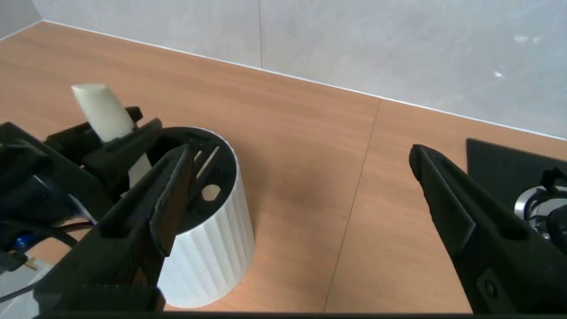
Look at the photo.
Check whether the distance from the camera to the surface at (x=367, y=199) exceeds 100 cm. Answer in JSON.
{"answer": false}
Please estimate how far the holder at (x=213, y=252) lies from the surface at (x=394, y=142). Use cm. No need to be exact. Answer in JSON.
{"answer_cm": 46}
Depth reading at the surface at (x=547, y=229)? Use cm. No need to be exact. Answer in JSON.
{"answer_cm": 45}
